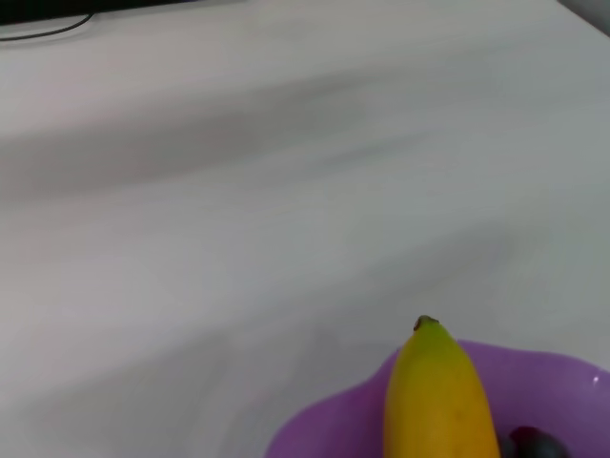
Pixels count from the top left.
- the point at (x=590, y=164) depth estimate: 419 millimetres
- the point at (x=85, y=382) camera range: 276 millimetres
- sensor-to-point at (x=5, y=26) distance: 450 millimetres
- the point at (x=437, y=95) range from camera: 453 millimetres
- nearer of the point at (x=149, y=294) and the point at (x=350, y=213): the point at (x=149, y=294)
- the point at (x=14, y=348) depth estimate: 283 millimetres
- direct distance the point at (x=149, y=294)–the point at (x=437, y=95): 272 millimetres
